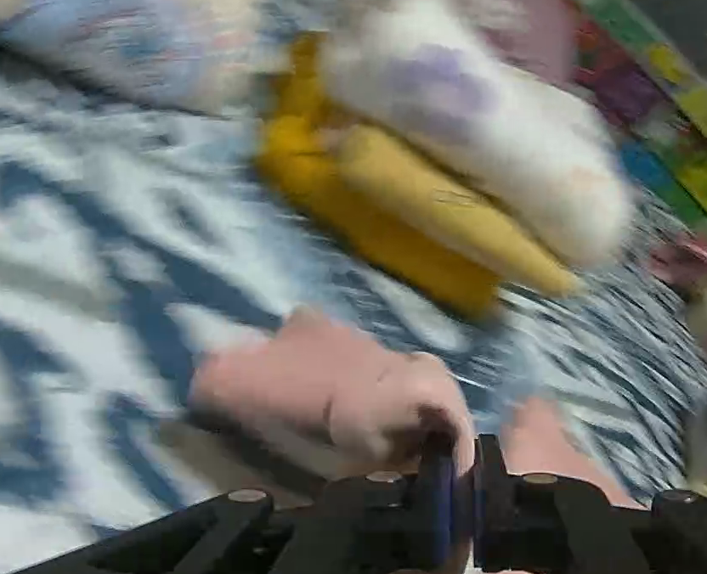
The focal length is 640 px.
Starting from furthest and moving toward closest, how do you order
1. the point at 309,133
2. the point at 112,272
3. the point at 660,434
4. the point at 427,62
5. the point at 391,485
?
1. the point at 660,434
2. the point at 309,133
3. the point at 427,62
4. the point at 112,272
5. the point at 391,485

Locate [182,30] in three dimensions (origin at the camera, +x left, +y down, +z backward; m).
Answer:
(0.099, -0.141, -0.324)

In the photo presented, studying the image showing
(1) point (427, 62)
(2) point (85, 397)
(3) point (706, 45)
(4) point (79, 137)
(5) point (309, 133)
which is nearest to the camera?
(2) point (85, 397)

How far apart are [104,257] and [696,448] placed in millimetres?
511

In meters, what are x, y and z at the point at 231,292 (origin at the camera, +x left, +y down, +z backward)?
(0.054, 0.002, -0.274)

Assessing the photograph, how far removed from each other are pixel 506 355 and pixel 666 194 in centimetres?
147.4

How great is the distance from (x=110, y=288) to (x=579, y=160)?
27.8 centimetres

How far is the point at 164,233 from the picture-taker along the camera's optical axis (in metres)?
0.272

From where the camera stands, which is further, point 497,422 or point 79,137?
point 497,422

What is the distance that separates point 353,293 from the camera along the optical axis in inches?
13.66

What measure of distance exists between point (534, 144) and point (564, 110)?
0.109 m

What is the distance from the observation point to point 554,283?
387 mm

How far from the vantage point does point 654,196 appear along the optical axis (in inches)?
64.63

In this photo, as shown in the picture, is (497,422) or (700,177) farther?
(700,177)

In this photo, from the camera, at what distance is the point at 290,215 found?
0.364 meters

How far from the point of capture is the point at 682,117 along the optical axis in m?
1.525

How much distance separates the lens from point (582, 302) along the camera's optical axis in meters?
0.659

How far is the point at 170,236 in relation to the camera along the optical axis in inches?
10.78

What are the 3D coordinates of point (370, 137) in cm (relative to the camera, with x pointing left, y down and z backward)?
(-0.8, -8.2, -34.2)

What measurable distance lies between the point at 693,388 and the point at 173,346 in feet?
2.384

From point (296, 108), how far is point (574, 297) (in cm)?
40.2

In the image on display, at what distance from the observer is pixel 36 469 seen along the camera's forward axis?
0.521 ft

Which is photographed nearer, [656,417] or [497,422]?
[497,422]
